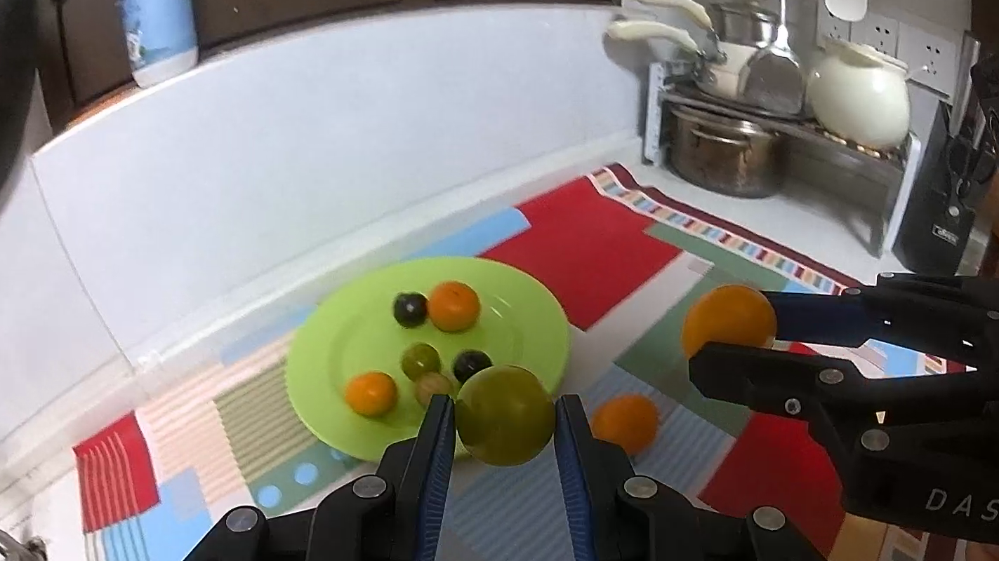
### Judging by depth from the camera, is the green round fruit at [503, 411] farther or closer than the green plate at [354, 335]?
closer

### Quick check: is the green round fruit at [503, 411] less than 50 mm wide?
yes

